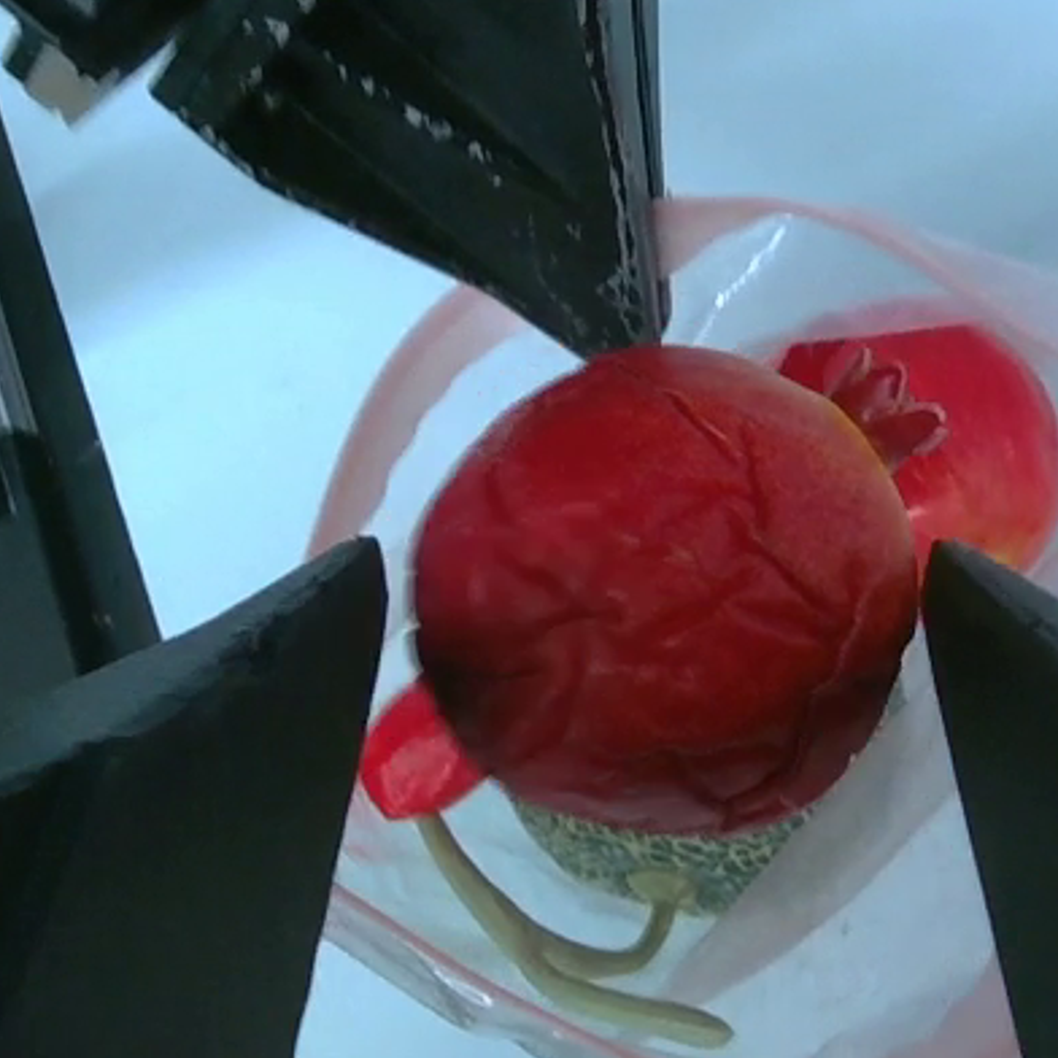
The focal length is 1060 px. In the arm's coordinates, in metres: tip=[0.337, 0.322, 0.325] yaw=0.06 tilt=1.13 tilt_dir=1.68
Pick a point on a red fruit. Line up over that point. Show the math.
Red fruit: pixel (665, 557)
Going straight down, the gripper lands at: (645, 539)
Offset right in the image ≈ 0.005 m
Offset up in the image ≈ -0.005 m
Image right, in the arm's axes = (cos(yaw), sin(yaw)) = (cos(0.06), sin(0.06)) = (0.998, 0.060)
Image up, in the arm's axes = (-sin(yaw), cos(yaw)) = (-0.060, 0.998)
Move = offset right × image right + offset up × image up = 0.005 × (0.998, 0.060) + (-0.005) × (-0.060, 0.998) = (0.005, -0.005) m
New position = tip + move = (0.337, 0.322) + (0.005, -0.005) = (0.342, 0.317) m
Length of the move = √(0.005² + (-0.005)²) = 0.007 m
Lined up before the move (within 0.02 m)? 0.007 < 0.02, so yes
